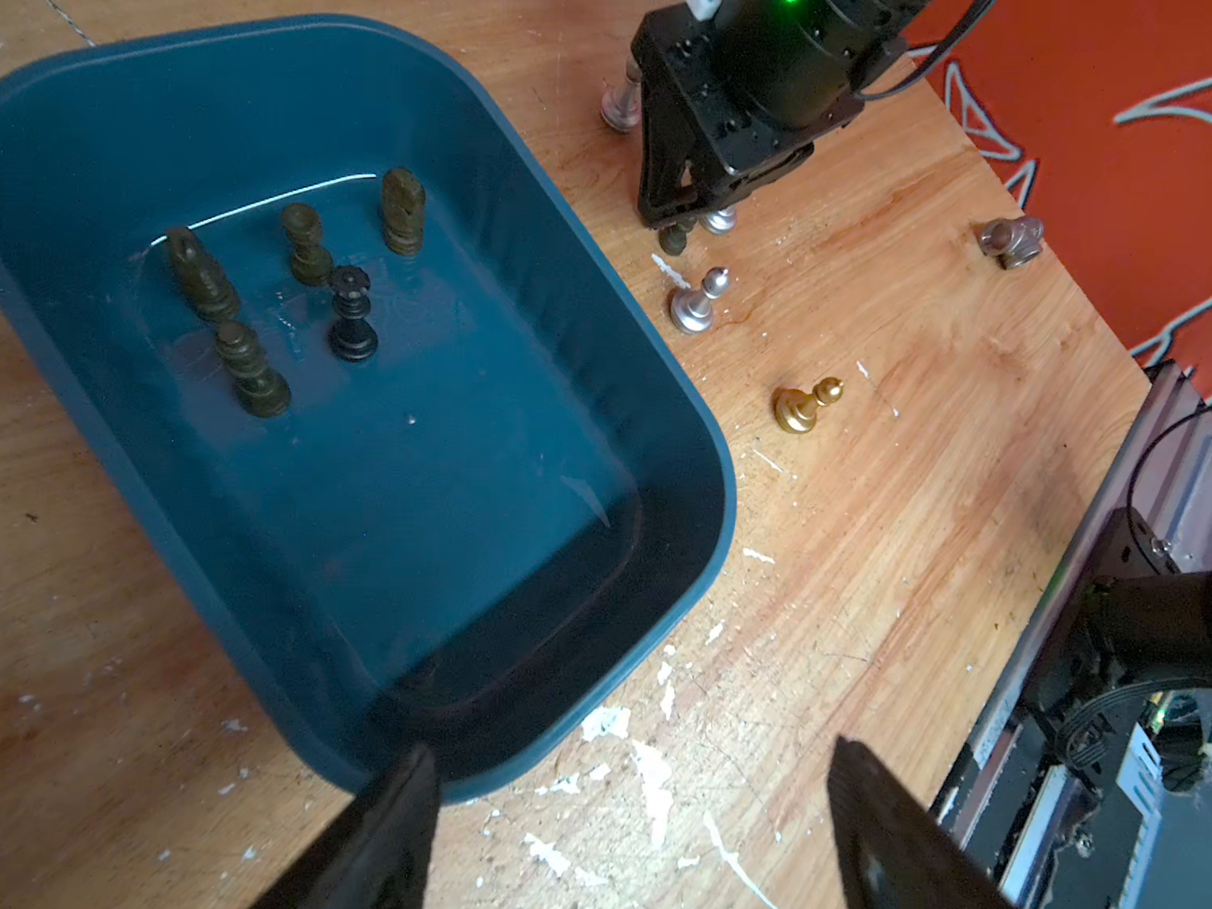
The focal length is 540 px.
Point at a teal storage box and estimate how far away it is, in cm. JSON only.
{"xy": [432, 497], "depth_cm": 22.4}
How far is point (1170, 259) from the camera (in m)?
0.48
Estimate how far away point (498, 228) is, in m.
0.24
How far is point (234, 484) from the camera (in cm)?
20.0
